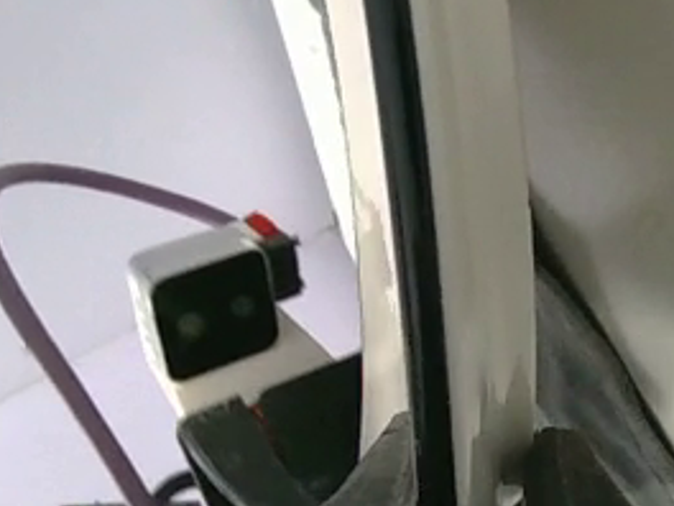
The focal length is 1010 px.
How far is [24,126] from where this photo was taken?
68.4 cm

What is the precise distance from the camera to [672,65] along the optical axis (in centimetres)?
14.6

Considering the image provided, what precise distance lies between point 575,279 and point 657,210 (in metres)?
0.075

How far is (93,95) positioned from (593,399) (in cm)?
50.6

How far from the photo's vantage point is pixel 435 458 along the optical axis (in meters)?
0.102

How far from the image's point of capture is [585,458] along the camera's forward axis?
0.118 m

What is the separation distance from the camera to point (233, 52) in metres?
0.711

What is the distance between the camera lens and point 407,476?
0.370ft

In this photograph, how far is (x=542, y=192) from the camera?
24.2 cm

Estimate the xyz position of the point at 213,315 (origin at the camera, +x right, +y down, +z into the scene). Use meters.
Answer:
(-0.040, 0.021, 0.347)

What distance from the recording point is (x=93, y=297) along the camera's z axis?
3.238 ft

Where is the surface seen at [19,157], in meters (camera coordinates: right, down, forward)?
(-0.206, -0.062, 0.711)

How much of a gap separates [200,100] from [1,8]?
0.629 feet

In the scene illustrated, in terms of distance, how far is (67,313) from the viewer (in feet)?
3.242

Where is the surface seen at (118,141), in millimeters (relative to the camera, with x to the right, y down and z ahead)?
(-150, -77, 749)

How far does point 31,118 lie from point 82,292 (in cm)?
31.3
